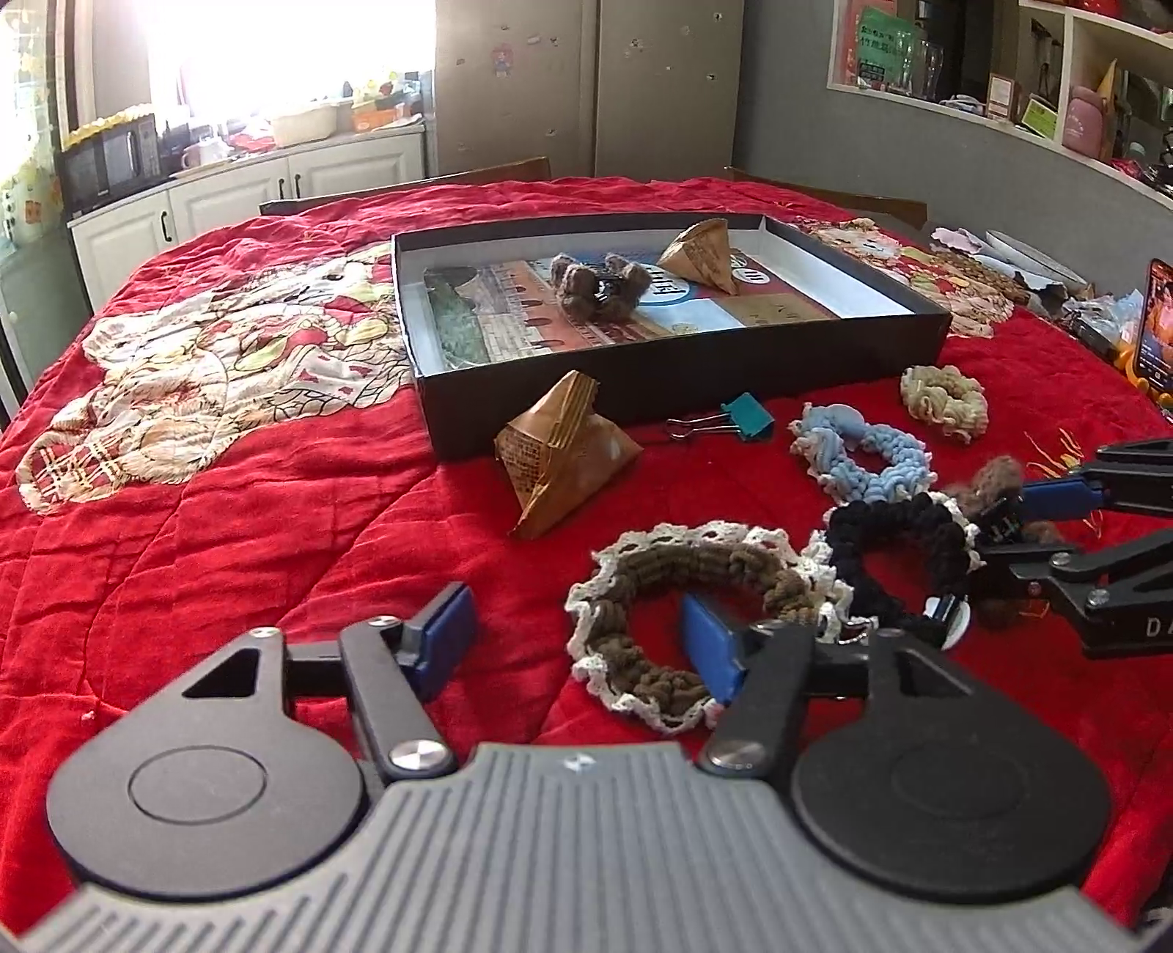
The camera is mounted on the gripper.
Prompt: Which object, the teal binder clip near (745, 418) or the brown fuzzy hair clip near (598, 283), has more distance to the camera?
1: the brown fuzzy hair clip 2: the teal binder clip
Response: 1

Prompt: If I drew a straight line from the brown fuzzy hair clip near (598, 283) to the red quilt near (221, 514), how long would it be?
1: 0.229 metres 2: 0.403 metres
Response: 1

Prompt: How far does the black box lie from the point of view of this shot?
1: 0.902 metres 2: 0.240 metres 3: 0.124 metres 4: 0.466 metres
Response: 2

Prompt: What's the length of the vector from the paper pyramid near (701, 257) to the teal binder clip near (745, 418)?
1: 0.044 metres 2: 0.086 metres 3: 0.167 metres
Response: 3

